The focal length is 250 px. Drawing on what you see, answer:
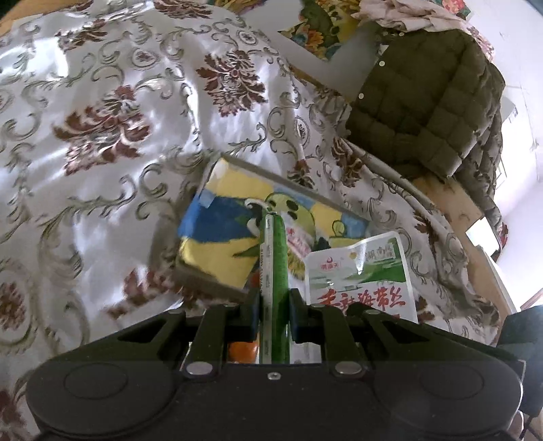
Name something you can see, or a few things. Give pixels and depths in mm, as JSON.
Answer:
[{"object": "patterned cloth", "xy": [102, 136], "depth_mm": 284}, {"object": "dark green padded jacket", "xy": [428, 102], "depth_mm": 568}, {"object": "slim green snack packet", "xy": [277, 265], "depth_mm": 146}]

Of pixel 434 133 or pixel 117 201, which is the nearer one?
pixel 117 201

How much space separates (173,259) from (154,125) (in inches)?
8.93

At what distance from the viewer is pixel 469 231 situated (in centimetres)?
52.0

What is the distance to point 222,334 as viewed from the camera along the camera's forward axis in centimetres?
7.6

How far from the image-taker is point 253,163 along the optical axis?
0.46 metres

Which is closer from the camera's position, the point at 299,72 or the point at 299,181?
the point at 299,181

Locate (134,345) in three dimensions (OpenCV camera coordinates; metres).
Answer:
(-0.043, 0.034, 0.064)

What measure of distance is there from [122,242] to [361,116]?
77.0 cm

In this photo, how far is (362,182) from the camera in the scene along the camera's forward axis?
0.64m

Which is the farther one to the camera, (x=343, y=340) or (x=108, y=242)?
(x=108, y=242)

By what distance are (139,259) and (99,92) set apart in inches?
11.74

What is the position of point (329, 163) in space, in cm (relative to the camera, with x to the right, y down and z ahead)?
(13.3, -17.3, 59.4)

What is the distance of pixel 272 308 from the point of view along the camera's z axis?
128 mm

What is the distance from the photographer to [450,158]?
52.8 centimetres

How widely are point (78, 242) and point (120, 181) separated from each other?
11.5 cm

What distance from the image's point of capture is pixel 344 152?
67.0 cm

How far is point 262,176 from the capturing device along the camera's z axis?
1.512 ft
